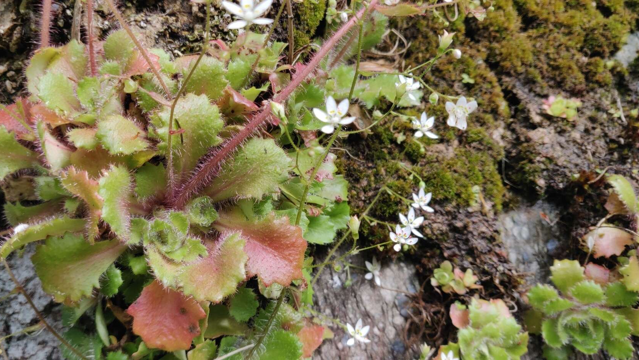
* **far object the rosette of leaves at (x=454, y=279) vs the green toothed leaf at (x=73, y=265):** The rosette of leaves
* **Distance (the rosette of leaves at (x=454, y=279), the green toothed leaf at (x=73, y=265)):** 152 millimeters
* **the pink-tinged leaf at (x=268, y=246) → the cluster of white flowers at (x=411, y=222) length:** 69 millimeters
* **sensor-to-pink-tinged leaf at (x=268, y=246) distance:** 165 millimeters
